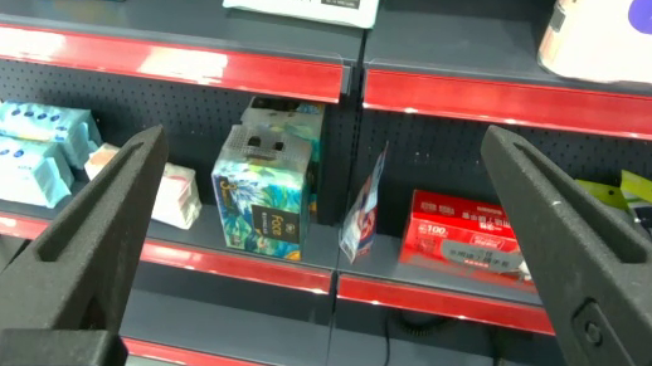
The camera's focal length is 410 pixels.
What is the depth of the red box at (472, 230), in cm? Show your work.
Actual span ≈ 11.0 cm
Edge pixels: (465, 267), (478, 203)
Span in pixels = √((478 - 465)² + (267 - 203)²) = 65 px
Depth = focal length × actual span / span in pixels = 410 × 11.0 / 65 = 69.4 cm
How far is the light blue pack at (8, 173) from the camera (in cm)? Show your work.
Actual span ≈ 11.4 cm
Edge pixels: (4, 198), (15, 139)
Span in pixels = √((15 - 4)² + (198 - 139)²) = 60 px
Depth = focal length × actual span / span in pixels = 410 × 11.4 / 60 = 77.9 cm
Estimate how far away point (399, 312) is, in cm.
101.0
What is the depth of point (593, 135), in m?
0.727
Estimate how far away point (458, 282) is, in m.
0.683
